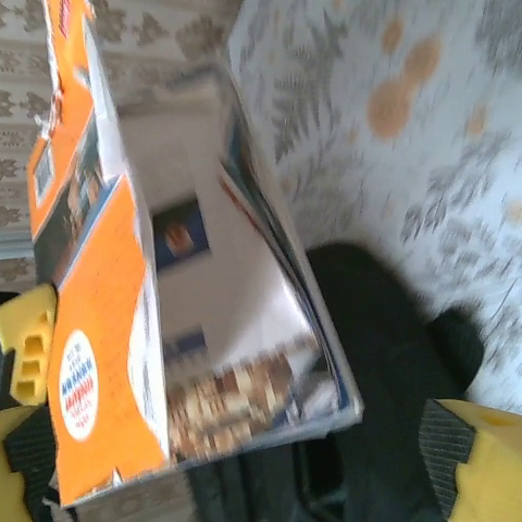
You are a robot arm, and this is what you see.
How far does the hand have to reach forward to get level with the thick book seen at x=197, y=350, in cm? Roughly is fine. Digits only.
6
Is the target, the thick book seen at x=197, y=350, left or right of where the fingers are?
left
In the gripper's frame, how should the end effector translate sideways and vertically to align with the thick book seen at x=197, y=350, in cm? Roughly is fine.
left 1 / down 2
